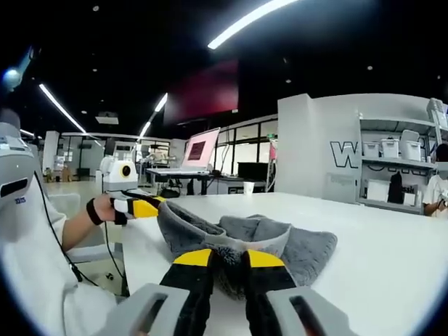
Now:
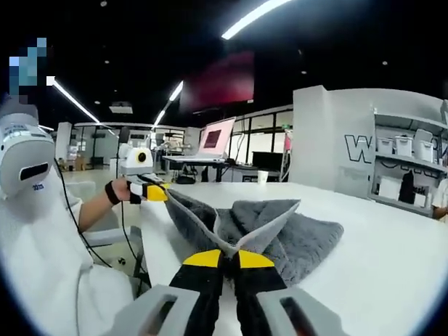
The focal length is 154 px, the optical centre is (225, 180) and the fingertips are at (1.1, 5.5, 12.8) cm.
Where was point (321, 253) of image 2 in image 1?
[317, 267]
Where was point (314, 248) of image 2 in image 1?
[310, 262]
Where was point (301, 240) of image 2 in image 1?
[296, 254]
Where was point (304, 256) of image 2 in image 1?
[301, 271]
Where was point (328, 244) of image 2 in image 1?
[323, 256]
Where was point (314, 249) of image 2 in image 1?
[309, 263]
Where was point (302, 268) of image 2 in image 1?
[300, 283]
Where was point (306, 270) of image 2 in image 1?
[305, 285]
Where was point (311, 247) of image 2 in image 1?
[306, 262]
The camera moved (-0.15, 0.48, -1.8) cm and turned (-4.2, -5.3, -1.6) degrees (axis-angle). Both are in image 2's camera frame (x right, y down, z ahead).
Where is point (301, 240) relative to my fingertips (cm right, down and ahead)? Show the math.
Match in image 1: (296, 254)
Lens distortion: too large to triangulate
Estimated depth: about 22.7 cm
Right of the camera: about 13.1 cm
Down from the camera: about 10.3 cm
From the fingertips = (right, down, depth) - fingertips = (13.1, 10.3, 22.7) - (1.1, 5.5, 12.8) = (12.0, 4.8, 9.9) cm
Between the fingers? no
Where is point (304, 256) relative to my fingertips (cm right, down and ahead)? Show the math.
Match in image 1: (301, 271)
Lens distortion: too large to triangulate
Estimated depth: about 18.3 cm
Right of the camera: about 11.5 cm
Down from the camera: about 11.1 cm
From the fingertips = (right, down, depth) - fingertips = (11.5, 11.1, 18.3) - (1.1, 5.5, 12.8) = (10.4, 5.6, 5.5) cm
Between the fingers? no
